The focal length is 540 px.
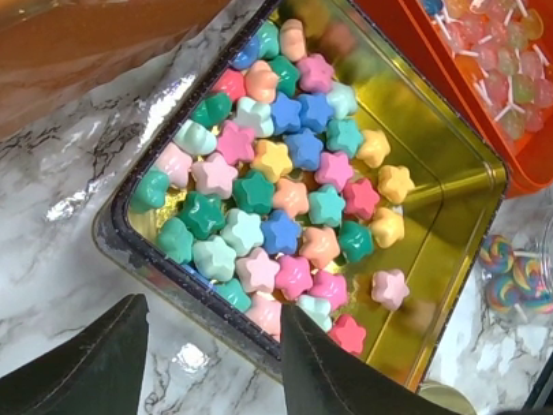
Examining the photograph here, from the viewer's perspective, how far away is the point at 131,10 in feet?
0.528

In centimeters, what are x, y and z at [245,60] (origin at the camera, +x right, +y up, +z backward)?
(-1.7, 7.6, -28.5)

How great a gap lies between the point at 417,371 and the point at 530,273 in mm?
132

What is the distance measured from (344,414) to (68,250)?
0.198m

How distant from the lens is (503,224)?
397mm

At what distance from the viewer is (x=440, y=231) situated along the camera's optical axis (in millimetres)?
340

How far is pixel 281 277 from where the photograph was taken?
0.276 m

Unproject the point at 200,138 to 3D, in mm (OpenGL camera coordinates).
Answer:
(-37, 33, -260)

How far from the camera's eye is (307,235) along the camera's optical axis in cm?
29.3

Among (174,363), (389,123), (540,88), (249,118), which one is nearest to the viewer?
(174,363)

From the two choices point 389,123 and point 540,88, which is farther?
point 540,88

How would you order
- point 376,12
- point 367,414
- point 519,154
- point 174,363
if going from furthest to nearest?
point 519,154
point 376,12
point 174,363
point 367,414

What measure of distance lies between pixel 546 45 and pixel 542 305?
0.732ft

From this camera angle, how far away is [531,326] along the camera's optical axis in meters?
0.393

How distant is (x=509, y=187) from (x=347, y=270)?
0.363 ft

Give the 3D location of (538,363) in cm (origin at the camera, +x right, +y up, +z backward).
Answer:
(18.8, -11.2, -38.9)

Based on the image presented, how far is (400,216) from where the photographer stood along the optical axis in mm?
323

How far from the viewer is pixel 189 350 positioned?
26.0 centimetres

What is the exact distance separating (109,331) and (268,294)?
178mm

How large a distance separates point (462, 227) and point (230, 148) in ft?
0.486

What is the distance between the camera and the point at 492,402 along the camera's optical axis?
360mm

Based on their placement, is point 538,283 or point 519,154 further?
point 519,154

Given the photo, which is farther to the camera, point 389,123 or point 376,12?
point 389,123
